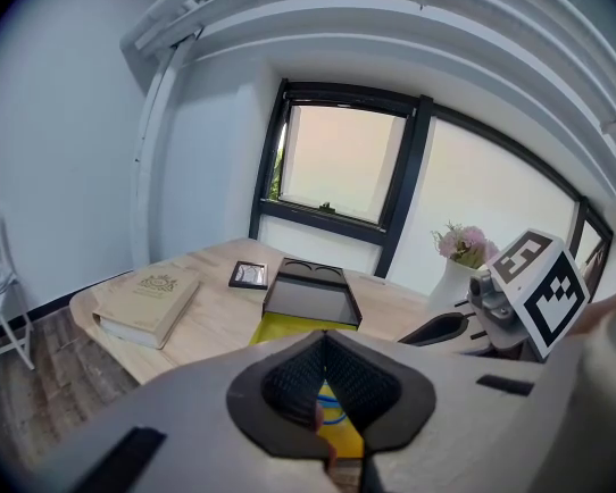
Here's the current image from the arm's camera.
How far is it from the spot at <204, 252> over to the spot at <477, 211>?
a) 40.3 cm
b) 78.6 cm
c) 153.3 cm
c
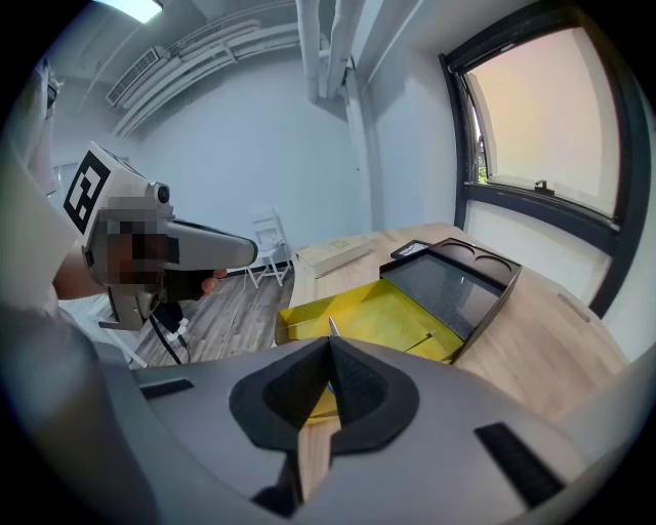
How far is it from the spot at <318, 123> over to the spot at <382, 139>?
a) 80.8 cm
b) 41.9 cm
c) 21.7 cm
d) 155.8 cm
a
